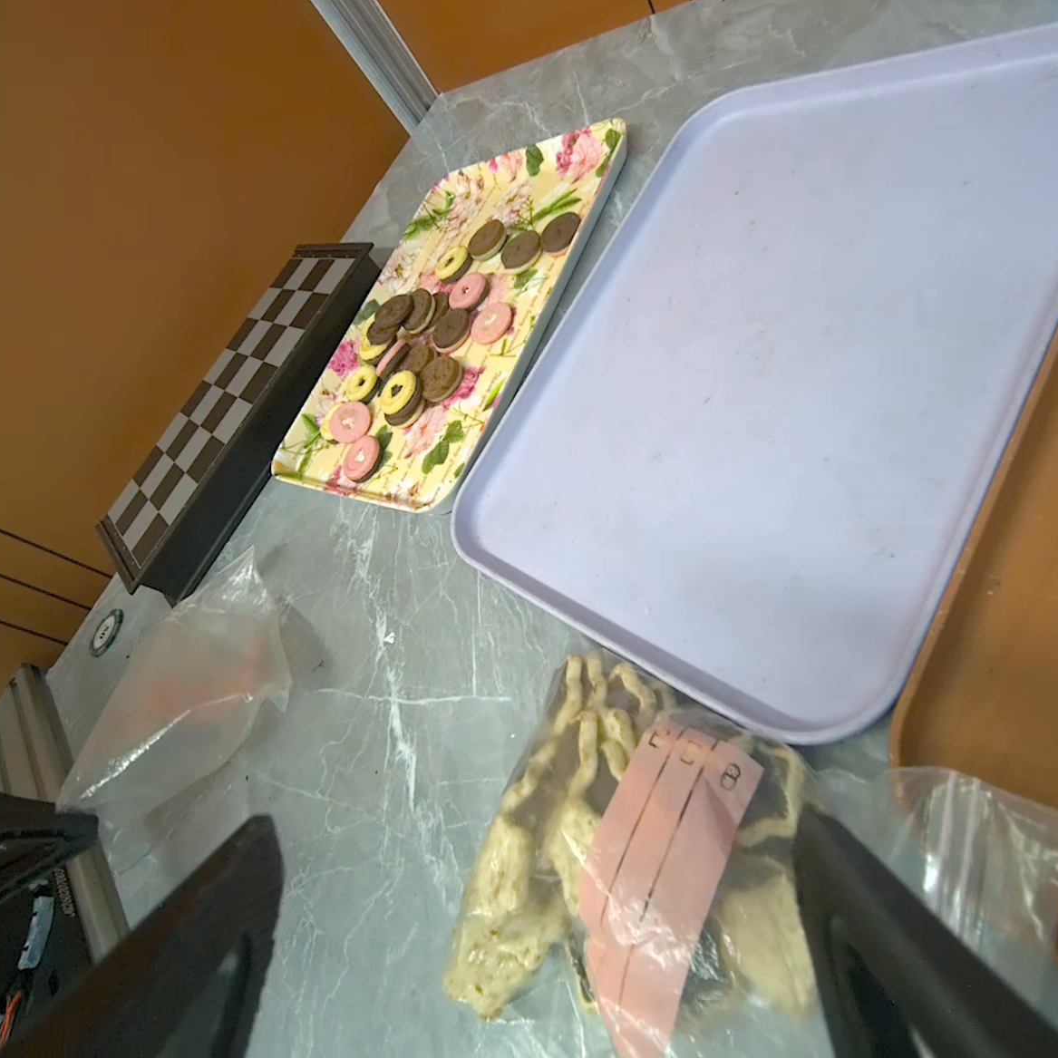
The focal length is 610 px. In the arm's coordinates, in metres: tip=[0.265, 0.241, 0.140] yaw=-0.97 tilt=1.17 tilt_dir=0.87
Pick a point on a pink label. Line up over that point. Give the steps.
Pink label: at (669, 825)
Where the gripper would land: (768, 912)
Gap right in the picture ≈ -0.017 m
Gap up in the picture ≈ 0.019 m
Picture right, in the arm's axes = (cos(yaw), sin(yaw)) = (cos(-0.97), sin(-0.97)) = (0.565, -0.825)
Picture up, in the arm's axes = (-sin(yaw), cos(yaw)) = (0.825, 0.565)
Move = gap right * picture right + gap up * picture up = -0.017 * (0.565, -0.825) + 0.019 * (0.825, 0.565) = (0.006, 0.025) m
Goal = tip + move = (0.265, 0.241) + (0.006, 0.025) = (0.271, 0.266) m
Distance to move = sqrt(0.006^2 + 0.025^2) = 0.026 m
Lined up before the move (within 0.02 m)? 0.026 >= 0.02, so no
